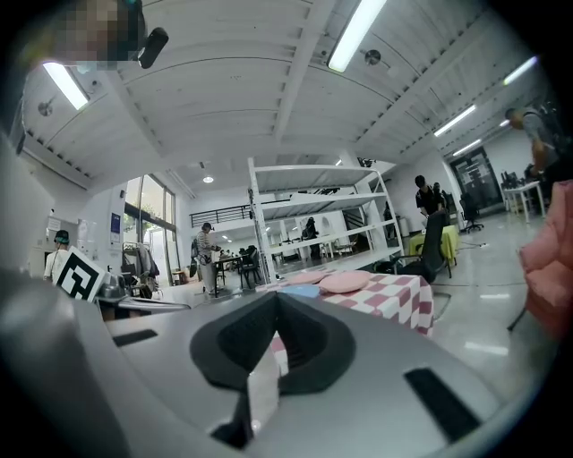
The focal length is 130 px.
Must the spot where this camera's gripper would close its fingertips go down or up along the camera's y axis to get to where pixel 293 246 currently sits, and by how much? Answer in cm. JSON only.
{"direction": "down", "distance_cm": 11.2}

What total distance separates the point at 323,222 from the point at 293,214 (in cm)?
368.9

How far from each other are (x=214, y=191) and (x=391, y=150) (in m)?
7.688

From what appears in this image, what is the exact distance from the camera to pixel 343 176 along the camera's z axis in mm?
1874

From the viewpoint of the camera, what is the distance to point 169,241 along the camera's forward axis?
15.650 ft

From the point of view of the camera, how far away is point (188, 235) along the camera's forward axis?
5732 mm

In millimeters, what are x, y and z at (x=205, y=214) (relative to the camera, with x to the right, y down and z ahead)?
(-3749, -754, 6451)

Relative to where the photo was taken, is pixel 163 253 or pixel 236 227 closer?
pixel 163 253

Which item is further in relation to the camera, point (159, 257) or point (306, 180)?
point (159, 257)

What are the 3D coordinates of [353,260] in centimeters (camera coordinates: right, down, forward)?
(102.1, 43.8, 168.9)

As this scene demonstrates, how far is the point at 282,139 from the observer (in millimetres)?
2130

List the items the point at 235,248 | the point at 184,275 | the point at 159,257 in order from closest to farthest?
the point at 159,257 < the point at 184,275 < the point at 235,248

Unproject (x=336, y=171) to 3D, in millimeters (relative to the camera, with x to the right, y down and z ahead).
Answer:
(783, -785, 1677)

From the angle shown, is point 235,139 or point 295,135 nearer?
point 235,139

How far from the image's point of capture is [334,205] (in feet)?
5.906

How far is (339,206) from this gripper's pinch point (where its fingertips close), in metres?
2.108

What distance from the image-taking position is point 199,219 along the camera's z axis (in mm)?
6368

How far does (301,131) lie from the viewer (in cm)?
210.3

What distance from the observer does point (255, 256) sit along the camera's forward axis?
3.269 meters

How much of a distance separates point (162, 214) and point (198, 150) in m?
4.529

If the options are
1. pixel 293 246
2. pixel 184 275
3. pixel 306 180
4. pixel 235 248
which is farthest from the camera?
pixel 235 248

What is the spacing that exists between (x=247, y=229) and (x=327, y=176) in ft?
18.773

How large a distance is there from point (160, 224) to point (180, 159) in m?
4.080

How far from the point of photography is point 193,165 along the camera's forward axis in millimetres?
4567

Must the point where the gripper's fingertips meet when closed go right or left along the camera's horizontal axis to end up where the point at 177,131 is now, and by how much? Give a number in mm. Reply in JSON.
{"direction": "left", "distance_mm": 1442}

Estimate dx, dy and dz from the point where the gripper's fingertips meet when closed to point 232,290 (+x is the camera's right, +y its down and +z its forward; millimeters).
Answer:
(-1041, 1345, 2730)

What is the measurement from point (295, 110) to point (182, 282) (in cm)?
648.0
